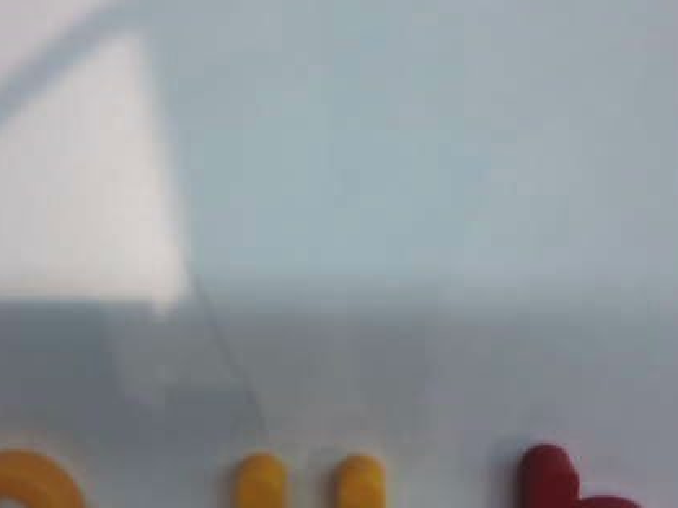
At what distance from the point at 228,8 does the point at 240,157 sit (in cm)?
1.8

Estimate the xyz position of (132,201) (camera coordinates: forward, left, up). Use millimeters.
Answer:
(100, 28, 7)

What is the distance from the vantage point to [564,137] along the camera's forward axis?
0.097 meters

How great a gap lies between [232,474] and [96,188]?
4.6 cm

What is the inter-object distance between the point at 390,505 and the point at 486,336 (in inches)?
1.21

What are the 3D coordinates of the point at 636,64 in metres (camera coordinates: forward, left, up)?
(0.095, -0.037, 0.024)

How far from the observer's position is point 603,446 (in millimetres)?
109

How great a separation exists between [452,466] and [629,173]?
0.049 m

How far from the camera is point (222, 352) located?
0.106 meters

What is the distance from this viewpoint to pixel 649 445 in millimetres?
109

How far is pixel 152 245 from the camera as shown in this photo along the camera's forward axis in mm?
102

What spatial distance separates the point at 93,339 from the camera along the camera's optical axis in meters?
0.105

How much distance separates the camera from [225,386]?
0.107 meters

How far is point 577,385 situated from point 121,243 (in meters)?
0.067

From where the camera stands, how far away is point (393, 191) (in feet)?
0.326

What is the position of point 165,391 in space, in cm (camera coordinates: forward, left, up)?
(10.7, 2.5, -2.0)

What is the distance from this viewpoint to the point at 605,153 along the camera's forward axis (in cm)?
9.8
